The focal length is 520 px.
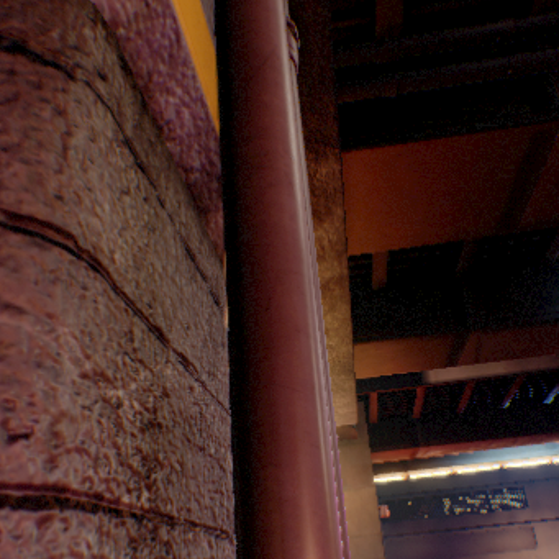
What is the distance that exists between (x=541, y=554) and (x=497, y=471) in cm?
669

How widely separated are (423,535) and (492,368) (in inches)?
993

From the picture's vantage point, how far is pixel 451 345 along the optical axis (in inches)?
439

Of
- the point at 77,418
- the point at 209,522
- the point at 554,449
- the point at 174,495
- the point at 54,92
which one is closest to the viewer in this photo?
the point at 77,418

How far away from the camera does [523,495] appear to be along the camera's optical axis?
37.2 metres

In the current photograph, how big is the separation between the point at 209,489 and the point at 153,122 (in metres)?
0.99

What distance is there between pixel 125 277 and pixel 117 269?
37 millimetres

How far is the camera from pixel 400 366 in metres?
12.0

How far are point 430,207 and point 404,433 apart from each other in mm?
15424

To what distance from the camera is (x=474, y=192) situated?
6.91 metres

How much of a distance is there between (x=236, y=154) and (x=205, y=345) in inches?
23.4

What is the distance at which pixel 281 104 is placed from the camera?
143cm

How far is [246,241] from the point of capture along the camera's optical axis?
3.93 ft

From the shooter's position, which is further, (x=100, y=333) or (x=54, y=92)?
(x=54, y=92)

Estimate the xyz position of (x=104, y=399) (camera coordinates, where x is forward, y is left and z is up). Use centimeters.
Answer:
(90, 30, -21)

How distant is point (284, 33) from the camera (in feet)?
5.32

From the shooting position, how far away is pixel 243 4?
62.6 inches

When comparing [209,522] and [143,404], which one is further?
[209,522]

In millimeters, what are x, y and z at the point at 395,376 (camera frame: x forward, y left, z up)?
(18188, -4174, -3529)

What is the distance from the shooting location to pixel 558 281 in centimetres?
1081

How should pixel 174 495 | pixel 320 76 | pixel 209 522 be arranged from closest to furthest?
pixel 174 495
pixel 209 522
pixel 320 76

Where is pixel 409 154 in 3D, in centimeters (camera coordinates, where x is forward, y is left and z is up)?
(629, -151, 137)
